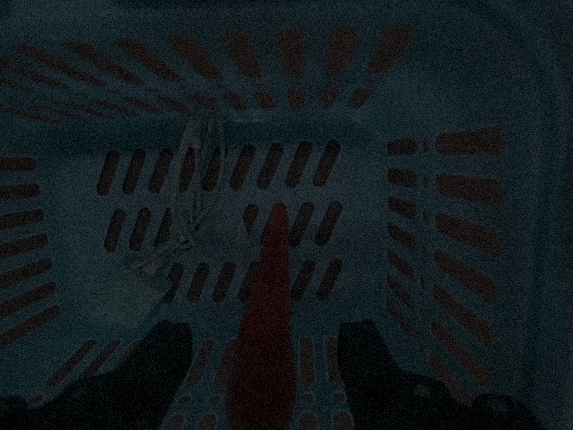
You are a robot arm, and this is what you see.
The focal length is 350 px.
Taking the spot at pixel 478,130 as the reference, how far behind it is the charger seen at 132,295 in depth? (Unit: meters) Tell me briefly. by 0.130 meters
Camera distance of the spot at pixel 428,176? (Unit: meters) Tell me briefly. Depth: 0.182 meters.
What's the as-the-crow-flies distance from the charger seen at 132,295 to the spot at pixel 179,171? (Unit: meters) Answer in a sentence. It comes to 0.102 meters.
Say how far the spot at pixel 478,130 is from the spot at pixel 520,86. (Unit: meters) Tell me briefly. Best guess: 0.028 meters.
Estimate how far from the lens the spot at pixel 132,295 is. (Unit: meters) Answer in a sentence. That's 0.265 meters.
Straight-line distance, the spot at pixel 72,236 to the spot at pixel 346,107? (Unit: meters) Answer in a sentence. I'd say 0.239 meters.
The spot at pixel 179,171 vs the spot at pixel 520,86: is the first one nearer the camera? No
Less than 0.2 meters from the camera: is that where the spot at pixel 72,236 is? No
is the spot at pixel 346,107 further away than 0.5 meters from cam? No
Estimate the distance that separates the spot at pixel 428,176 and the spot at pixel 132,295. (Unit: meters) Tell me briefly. roughly 0.225 meters
